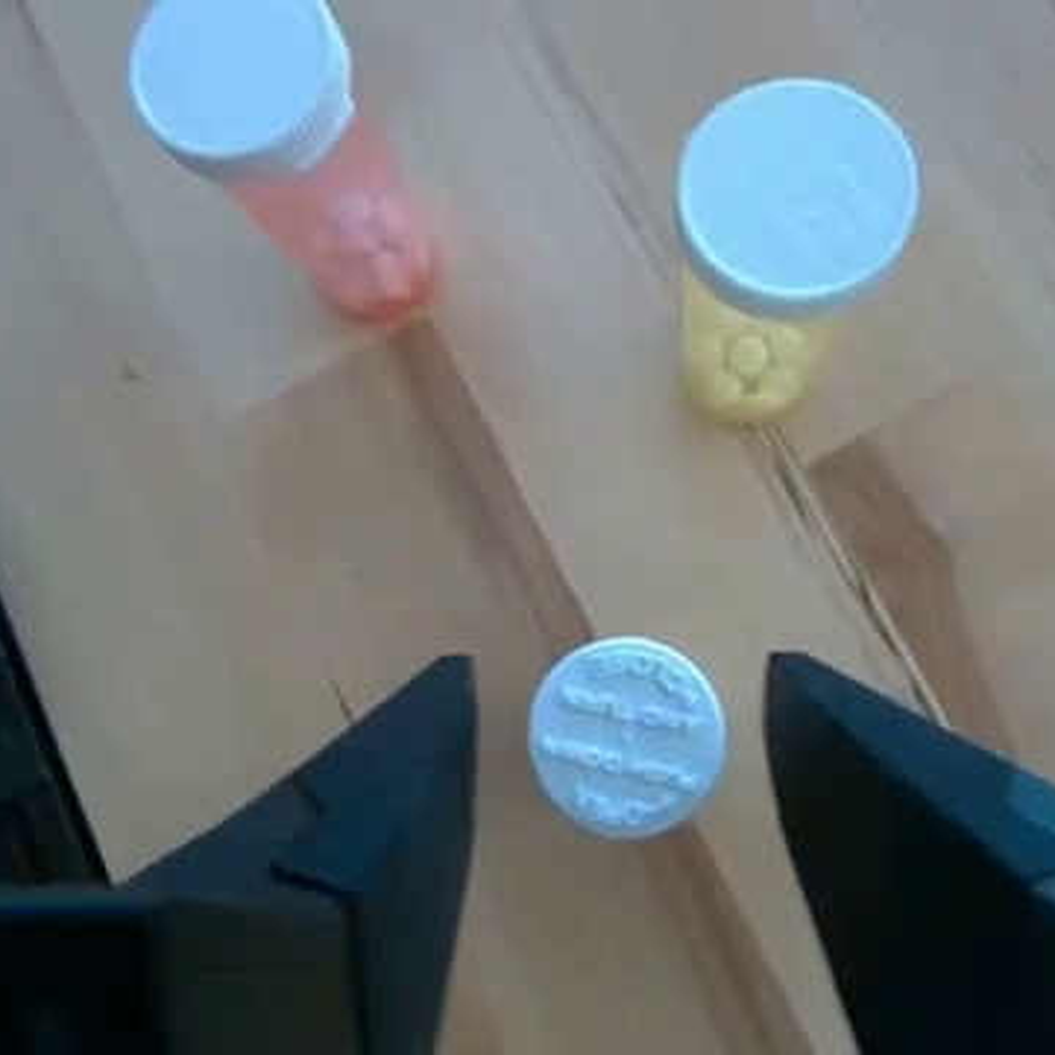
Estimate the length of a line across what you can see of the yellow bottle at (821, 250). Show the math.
Real size: about 2.2 cm
Edges: (687, 250), (898, 250)
Apparent size = 898 - 687 = 211 px
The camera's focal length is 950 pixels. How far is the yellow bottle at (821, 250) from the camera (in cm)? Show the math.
Distance from the camera = focal length * real size / apparent size = 950 * 2.2 / 211 = 9.9 cm
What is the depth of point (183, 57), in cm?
11.5
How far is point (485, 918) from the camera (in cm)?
15.5
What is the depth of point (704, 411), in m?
0.163
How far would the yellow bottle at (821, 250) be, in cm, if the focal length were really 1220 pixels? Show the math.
Distance from the camera = focal length * real size / apparent size = 1220 * 2.2 / 211 = 12.7 cm
